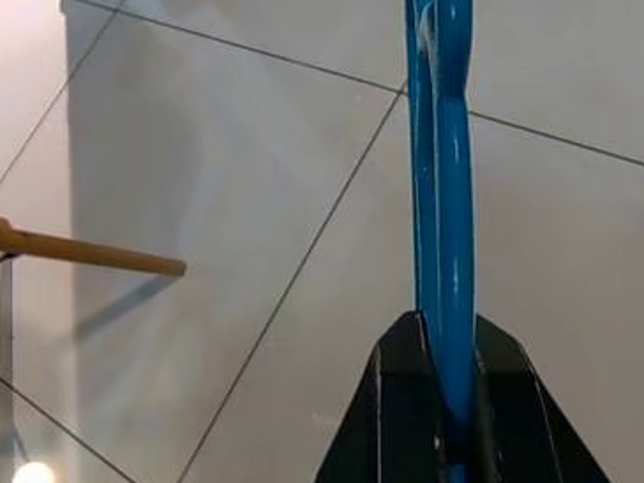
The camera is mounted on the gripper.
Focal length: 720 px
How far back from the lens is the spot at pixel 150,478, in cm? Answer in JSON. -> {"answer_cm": 90.9}
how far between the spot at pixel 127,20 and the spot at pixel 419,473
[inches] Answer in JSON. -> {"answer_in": 53.0}
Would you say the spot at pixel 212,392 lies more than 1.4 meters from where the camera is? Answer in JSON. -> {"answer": false}
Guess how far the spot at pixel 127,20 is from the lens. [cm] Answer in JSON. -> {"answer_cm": 130.3}
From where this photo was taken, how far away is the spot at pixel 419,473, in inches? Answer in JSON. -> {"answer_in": 2.8}
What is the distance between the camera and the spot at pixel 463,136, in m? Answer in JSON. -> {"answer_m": 0.093}
